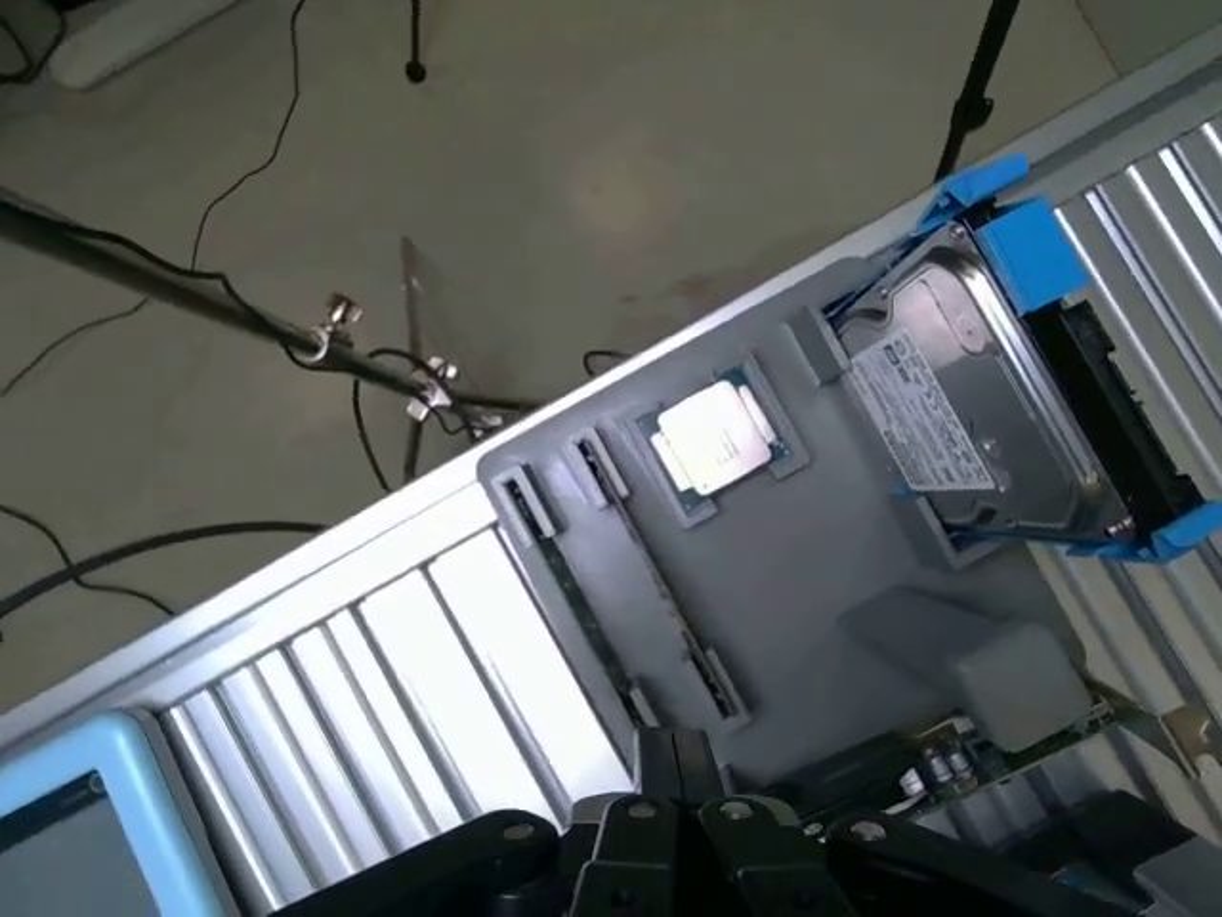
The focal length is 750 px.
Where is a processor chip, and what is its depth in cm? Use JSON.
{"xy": [716, 440], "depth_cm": 33.5}
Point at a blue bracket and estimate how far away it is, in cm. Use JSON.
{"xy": [1033, 255], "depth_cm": 19.5}
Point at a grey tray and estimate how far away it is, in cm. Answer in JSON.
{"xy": [841, 554], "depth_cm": 34.5}
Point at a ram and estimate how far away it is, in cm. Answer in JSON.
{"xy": [587, 619], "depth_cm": 33.2}
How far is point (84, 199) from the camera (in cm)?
127.3
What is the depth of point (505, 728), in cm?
35.5
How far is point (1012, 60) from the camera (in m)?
1.216
